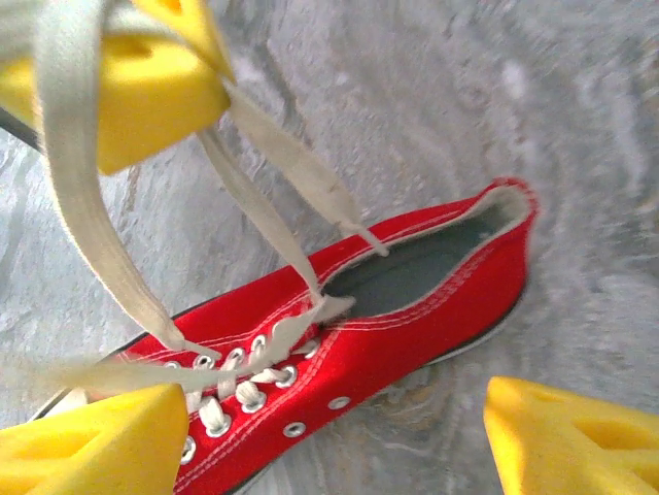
**After rotating the image 180 degrees, would the red shoe at [434, 298] be shown lower than the marble at [426, 98]?**
no

**During a left-to-right gripper sweep in the camera's view, is the marble at [426, 98] reached before or after the gripper's present spot?**
after

